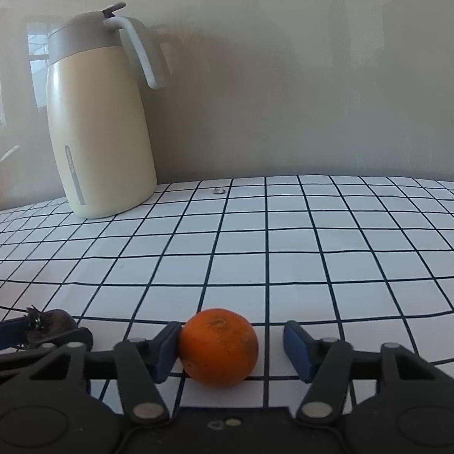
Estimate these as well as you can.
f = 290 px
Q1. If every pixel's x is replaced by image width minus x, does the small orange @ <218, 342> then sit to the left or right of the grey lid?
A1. Left.

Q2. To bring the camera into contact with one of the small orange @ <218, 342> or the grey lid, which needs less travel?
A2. The small orange.

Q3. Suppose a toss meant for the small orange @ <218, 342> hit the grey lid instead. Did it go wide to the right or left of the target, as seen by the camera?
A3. Left.

